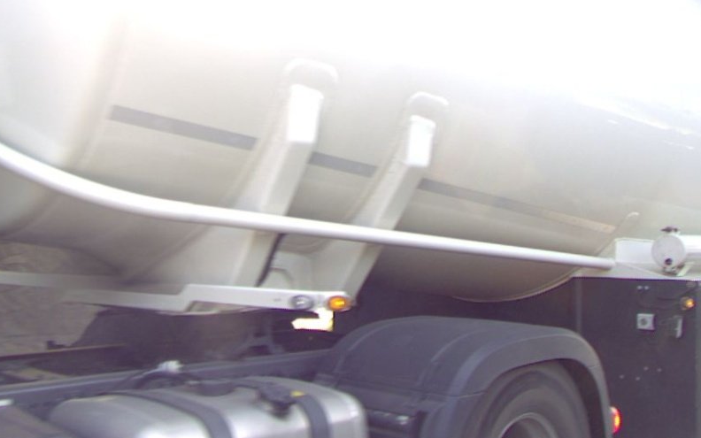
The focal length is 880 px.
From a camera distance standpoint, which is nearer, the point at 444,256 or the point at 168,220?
the point at 168,220

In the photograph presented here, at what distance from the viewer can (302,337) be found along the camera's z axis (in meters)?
4.91

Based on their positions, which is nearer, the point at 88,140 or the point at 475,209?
the point at 88,140

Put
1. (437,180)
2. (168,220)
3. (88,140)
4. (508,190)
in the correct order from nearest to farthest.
(88,140), (168,220), (437,180), (508,190)

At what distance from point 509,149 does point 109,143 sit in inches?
72.1

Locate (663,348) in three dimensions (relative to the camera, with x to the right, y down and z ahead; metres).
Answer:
(1.65, 0.67, 5.01)

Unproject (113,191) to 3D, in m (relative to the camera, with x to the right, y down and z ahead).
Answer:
(-0.90, -0.10, 3.25)

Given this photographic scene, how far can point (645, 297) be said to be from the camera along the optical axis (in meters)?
5.09

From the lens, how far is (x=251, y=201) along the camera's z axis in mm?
3112

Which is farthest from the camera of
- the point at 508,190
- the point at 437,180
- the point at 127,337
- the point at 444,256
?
the point at 127,337

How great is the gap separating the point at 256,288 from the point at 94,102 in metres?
0.98

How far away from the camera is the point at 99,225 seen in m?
3.38

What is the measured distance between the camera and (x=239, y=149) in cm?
315

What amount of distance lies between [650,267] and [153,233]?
2.97 meters

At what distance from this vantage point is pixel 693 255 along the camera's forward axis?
492 centimetres

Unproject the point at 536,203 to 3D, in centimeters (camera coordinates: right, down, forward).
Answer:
(87, -7, 435)

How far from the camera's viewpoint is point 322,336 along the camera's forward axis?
16.6 feet

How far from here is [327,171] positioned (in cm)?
346

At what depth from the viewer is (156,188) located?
3.06 m

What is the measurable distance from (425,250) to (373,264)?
0.84 feet

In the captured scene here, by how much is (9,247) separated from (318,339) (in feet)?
10.4

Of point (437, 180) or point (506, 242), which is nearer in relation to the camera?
point (437, 180)

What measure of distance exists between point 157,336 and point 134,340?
217mm
